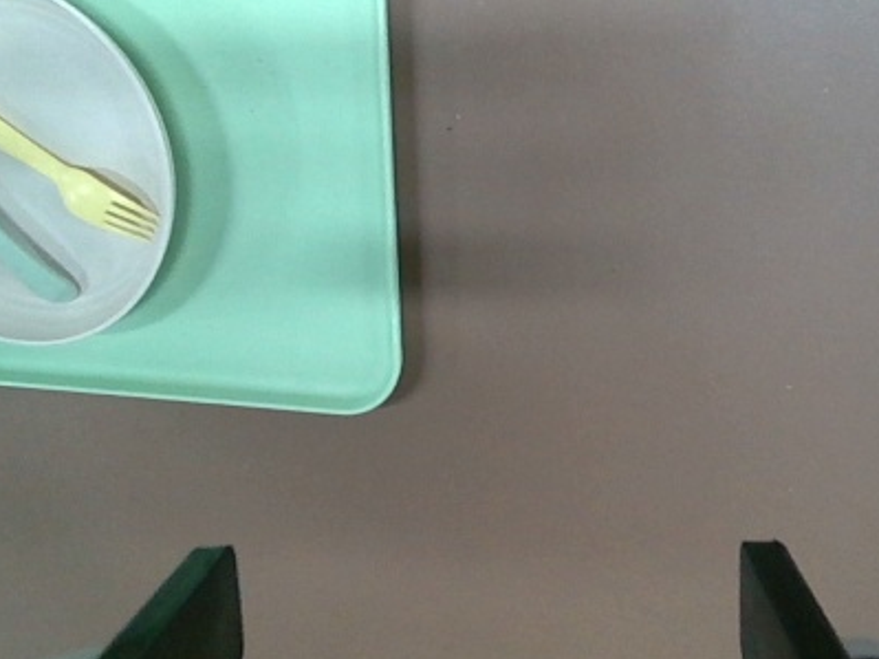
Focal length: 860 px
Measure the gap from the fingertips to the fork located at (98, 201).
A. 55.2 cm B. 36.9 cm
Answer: B
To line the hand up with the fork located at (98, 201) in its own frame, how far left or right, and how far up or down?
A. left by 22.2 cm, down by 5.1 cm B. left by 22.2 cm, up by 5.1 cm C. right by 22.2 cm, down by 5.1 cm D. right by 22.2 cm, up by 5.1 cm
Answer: B
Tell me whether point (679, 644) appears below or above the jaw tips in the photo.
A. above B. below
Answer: B
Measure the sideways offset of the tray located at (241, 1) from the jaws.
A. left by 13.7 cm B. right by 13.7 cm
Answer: A
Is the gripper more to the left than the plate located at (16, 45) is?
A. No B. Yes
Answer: A
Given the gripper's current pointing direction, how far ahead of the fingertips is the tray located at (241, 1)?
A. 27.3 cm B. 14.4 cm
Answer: A
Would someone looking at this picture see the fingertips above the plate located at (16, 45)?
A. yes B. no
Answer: B
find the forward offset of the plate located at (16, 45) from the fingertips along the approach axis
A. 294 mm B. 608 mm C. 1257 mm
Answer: A
